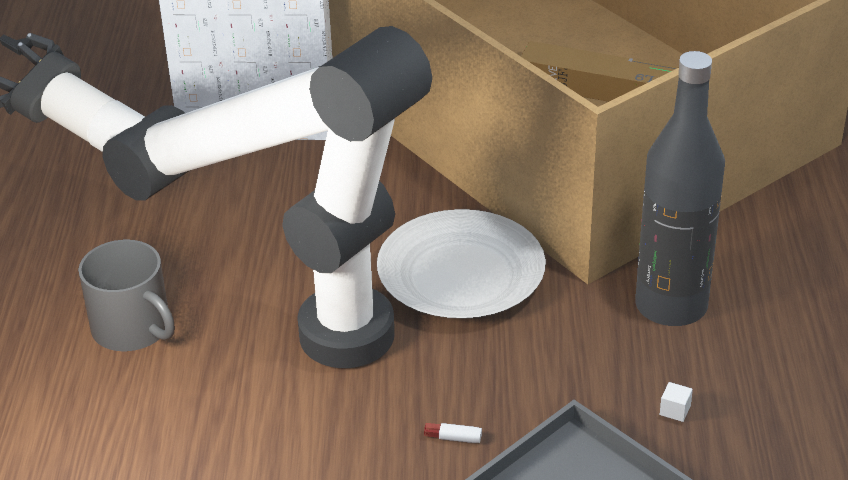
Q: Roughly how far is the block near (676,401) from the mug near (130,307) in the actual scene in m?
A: 0.55
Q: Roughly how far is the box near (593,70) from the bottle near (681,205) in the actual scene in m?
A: 0.43
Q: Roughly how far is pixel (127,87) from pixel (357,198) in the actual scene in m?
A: 0.63
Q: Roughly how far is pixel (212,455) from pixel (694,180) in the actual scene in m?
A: 0.53
